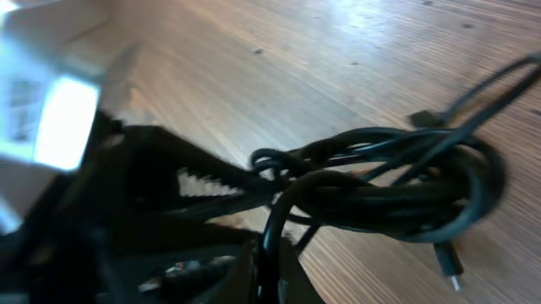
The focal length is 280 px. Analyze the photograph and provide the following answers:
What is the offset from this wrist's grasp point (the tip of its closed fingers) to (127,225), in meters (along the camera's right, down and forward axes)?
(-0.052, -0.007, 0.006)

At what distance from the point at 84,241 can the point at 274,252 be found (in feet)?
0.227

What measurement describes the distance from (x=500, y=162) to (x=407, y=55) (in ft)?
0.345

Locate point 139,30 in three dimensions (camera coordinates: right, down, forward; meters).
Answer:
(-0.272, -0.256, 0.578)

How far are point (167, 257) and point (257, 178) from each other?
0.065 metres

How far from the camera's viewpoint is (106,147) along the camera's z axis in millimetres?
130

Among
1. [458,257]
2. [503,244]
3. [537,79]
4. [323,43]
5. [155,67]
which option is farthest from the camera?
[155,67]

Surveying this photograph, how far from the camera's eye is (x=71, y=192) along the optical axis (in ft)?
0.344

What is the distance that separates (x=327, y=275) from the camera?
0.312m

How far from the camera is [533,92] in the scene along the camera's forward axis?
175mm

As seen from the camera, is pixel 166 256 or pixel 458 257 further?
pixel 458 257

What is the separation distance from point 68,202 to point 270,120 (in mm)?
261

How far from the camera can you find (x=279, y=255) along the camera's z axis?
8.1cm

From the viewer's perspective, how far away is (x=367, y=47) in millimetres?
247

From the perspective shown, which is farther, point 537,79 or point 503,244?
point 503,244

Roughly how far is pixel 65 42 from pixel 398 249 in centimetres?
27.6

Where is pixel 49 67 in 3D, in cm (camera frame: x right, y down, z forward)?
(-5.6, -2.2, 6.9)

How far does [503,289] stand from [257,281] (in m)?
0.226

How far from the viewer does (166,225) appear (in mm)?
107

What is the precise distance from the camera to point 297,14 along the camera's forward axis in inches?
11.57

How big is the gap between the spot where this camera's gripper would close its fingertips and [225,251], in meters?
0.027

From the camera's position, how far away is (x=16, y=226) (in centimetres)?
9.6

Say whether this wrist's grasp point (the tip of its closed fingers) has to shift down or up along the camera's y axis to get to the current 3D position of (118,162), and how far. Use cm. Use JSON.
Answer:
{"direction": "up", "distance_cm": 3.0}

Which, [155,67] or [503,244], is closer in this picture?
[503,244]

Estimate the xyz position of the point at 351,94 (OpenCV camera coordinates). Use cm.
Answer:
(8.0, -5.5, 26.3)

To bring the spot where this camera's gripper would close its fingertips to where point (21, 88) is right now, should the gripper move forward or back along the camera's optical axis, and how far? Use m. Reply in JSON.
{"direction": "back", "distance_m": 0.025}

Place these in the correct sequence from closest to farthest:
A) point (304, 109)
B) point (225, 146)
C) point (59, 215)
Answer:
1. point (59, 215)
2. point (304, 109)
3. point (225, 146)
